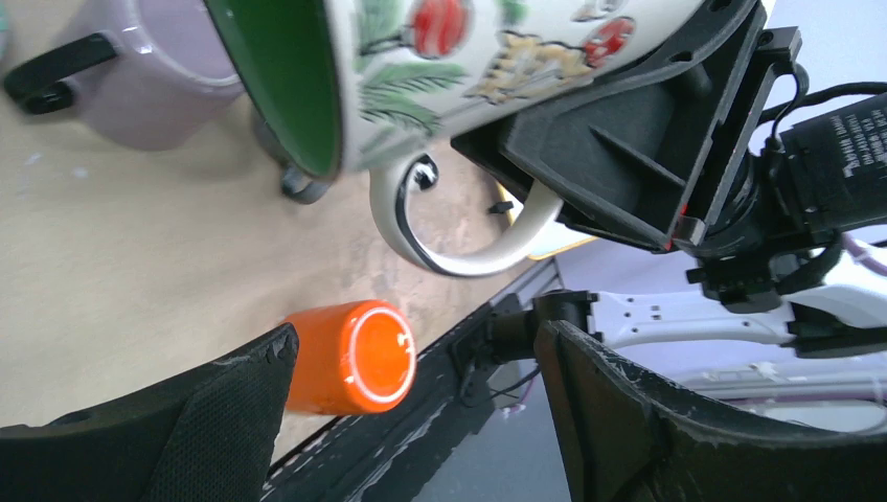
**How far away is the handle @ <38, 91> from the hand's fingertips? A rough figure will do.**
approx. 10 in

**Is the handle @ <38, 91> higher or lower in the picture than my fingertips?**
higher

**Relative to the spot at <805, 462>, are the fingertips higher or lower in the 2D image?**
higher

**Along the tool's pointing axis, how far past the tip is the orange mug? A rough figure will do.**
approx. 3 in

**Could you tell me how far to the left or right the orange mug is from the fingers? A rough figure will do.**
2 in left

